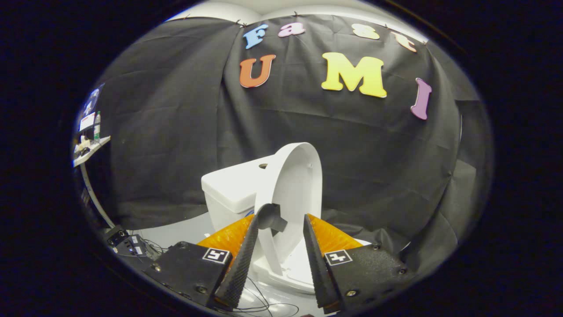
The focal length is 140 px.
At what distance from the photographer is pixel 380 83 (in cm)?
57.4

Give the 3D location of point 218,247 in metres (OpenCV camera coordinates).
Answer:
(-0.048, 0.072, 0.075)

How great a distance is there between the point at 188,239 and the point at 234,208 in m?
0.949

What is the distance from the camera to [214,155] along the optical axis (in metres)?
1.189

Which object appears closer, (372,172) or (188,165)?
(372,172)

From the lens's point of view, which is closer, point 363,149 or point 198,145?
point 363,149

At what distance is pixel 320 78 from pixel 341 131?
0.430 m

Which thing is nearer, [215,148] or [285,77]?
[285,77]

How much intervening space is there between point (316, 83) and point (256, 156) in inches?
30.66

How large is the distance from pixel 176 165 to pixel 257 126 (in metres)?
0.769

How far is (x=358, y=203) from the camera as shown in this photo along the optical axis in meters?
0.905

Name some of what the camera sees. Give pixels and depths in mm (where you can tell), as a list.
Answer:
- pale grey floor (176,231)
- tank (231,191): 233 mm
- small black box (128,244)
- white shelf (93,148)

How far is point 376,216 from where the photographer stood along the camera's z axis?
84.5 cm

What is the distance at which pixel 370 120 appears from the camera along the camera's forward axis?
714mm

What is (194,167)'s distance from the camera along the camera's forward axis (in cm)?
103.4

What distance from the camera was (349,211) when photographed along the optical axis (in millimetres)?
951

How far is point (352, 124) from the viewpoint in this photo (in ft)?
2.557

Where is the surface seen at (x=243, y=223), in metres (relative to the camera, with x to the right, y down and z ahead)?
(-0.041, 0.069, 0.121)
